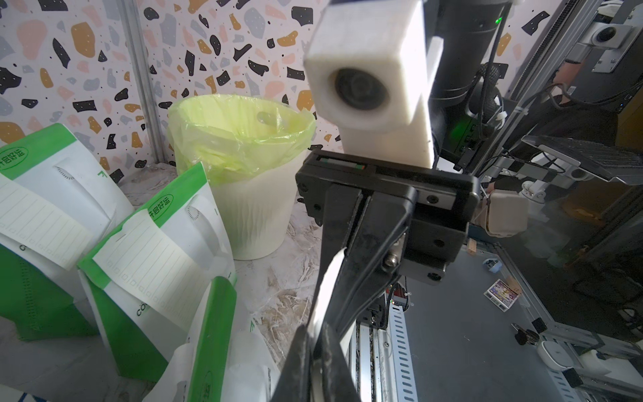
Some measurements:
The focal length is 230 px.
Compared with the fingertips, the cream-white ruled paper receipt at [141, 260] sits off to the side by 0.188m to the left.
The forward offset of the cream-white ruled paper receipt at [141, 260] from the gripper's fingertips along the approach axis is 0.130m.
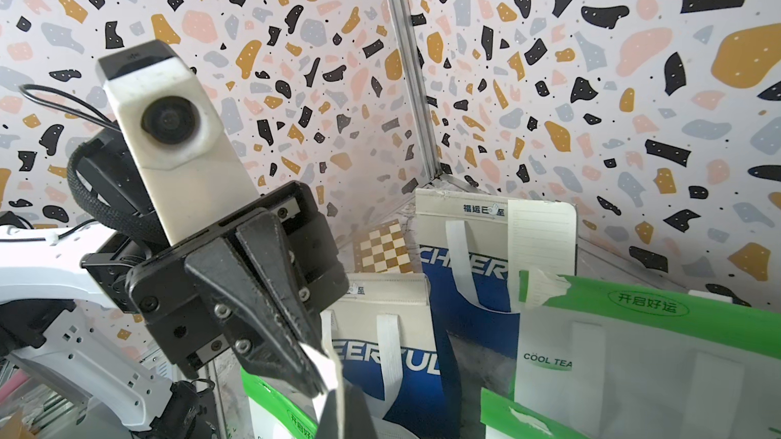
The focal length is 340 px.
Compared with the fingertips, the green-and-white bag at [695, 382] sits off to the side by 0.279m to the right.
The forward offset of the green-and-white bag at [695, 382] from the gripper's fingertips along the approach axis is 0.129m.
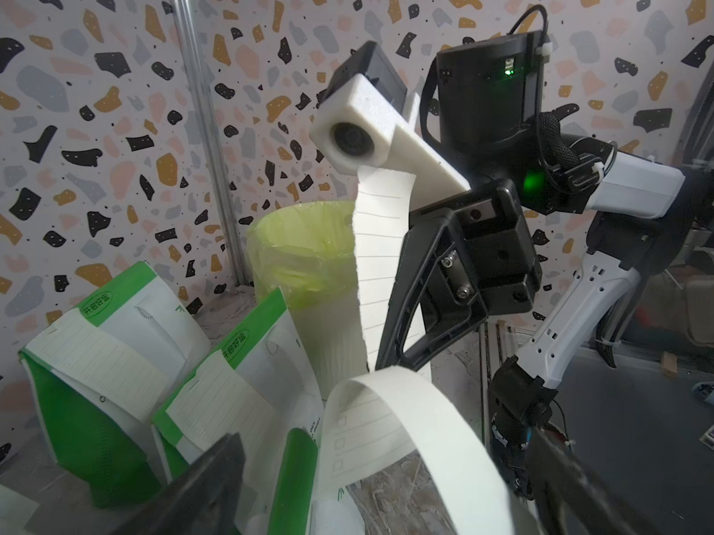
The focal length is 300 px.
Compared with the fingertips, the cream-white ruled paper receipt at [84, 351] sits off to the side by 0.343m to the left.
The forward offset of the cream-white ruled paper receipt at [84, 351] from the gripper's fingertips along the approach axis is 0.207m.
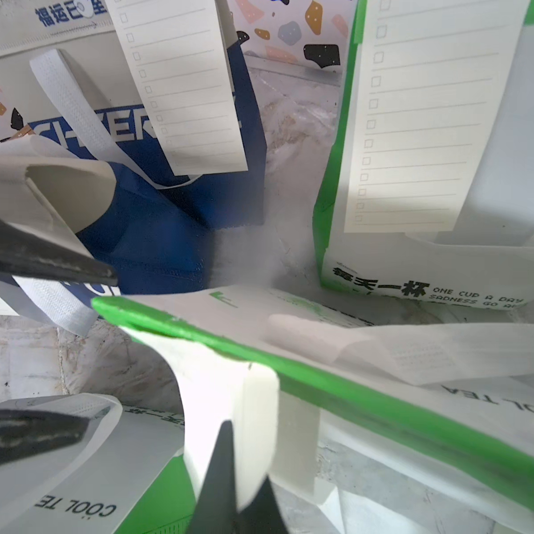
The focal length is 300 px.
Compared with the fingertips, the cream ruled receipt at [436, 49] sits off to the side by 0.095m to the right.
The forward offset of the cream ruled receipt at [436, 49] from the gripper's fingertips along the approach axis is 0.109m.
